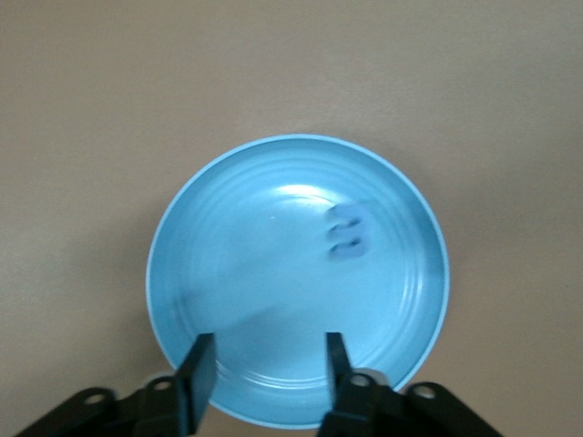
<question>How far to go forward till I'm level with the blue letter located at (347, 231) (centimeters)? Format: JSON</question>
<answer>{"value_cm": 8.3}</answer>
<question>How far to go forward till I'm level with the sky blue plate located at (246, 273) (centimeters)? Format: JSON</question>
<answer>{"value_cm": 8.3}</answer>
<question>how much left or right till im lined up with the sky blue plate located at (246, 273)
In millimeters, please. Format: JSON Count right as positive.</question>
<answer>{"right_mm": -21}</answer>
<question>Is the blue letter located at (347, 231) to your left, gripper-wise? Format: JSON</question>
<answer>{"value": false}</answer>
